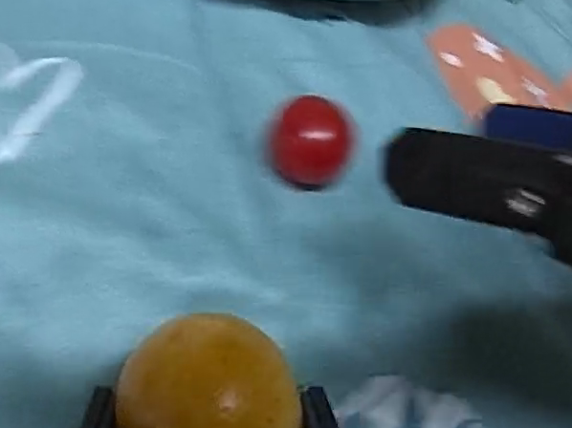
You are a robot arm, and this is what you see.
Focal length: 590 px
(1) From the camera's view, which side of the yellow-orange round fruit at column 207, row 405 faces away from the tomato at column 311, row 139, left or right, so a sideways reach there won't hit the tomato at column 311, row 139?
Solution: left
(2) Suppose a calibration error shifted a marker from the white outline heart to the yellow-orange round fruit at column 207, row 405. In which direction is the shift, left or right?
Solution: right
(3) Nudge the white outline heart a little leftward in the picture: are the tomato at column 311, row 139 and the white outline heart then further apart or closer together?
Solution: further apart
